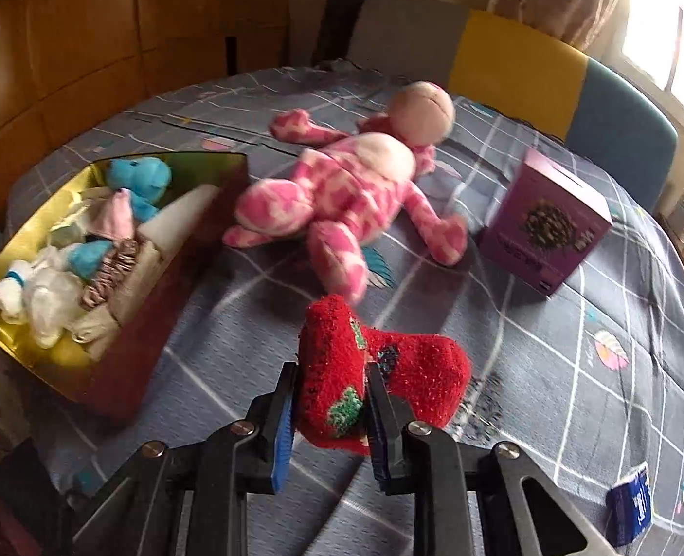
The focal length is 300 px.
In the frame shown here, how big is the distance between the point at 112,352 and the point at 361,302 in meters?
0.181

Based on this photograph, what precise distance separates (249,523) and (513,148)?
70.5cm

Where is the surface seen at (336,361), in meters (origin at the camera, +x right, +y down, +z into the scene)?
(-0.002, 0.029, 0.101)

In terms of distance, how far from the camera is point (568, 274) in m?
0.239

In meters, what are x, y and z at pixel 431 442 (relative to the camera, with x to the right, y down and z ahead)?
(0.025, 0.044, 0.069)

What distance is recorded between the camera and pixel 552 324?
0.823 feet

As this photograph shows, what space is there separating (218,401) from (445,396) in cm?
13.8

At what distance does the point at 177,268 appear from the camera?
0.190m

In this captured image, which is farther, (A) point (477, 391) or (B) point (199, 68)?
(B) point (199, 68)

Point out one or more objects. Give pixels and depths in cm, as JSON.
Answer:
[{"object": "red sock", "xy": [417, 373], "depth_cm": 11.6}, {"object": "grey checked bedspread", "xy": [579, 365], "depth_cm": 22.3}]

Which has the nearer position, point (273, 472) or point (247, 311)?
point (273, 472)

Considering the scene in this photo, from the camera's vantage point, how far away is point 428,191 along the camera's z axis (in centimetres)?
35.0

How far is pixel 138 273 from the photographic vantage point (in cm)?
20.5

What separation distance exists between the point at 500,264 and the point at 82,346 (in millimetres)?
391

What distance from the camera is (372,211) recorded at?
22.4 centimetres

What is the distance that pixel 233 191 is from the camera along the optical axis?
0.259m

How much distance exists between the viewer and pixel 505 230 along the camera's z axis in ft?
0.856

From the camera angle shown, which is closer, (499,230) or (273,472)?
(273,472)
